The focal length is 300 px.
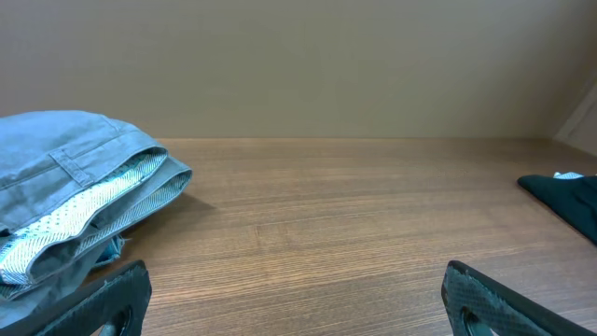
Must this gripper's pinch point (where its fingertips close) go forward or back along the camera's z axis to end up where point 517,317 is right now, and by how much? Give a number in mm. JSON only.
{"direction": "back", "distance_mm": 31}

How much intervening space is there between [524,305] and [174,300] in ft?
0.935

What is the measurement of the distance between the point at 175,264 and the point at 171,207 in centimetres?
10.3

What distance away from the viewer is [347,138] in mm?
687

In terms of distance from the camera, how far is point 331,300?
30.1cm

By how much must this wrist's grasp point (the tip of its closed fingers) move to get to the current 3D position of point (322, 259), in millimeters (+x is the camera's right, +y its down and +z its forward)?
(28, 70, 254)

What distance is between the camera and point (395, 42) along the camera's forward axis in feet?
1.967

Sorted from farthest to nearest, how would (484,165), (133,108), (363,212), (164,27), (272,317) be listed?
(484,165)
(133,108)
(164,27)
(363,212)
(272,317)

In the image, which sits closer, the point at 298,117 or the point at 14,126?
the point at 14,126

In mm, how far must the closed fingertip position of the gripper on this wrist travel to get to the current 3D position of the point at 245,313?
213

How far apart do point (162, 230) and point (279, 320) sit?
0.587ft

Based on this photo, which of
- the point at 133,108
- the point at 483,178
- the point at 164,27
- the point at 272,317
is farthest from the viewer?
the point at 483,178

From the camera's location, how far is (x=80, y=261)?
0.259 m

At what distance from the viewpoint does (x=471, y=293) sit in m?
0.080

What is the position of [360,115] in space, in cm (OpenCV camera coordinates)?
(13.6, -11.8, 66.8)

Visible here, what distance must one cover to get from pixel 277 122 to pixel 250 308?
412 millimetres

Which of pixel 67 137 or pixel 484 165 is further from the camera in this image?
pixel 484 165

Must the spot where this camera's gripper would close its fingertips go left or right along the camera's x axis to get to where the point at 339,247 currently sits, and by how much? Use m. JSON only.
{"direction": "right", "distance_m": 0.050}

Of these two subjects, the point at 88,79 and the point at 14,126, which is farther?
the point at 88,79

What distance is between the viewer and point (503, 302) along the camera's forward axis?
69 mm

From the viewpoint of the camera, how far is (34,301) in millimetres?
224

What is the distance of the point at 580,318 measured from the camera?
1.049 feet

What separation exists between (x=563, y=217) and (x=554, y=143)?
19.56 inches

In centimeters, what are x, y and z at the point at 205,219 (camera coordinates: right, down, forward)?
(-11.9, 6.5, 38.5)

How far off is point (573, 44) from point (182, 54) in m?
0.881

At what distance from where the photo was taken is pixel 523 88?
74.7 centimetres

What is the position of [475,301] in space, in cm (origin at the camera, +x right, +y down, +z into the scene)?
(4.6, 3.5, 7.9)
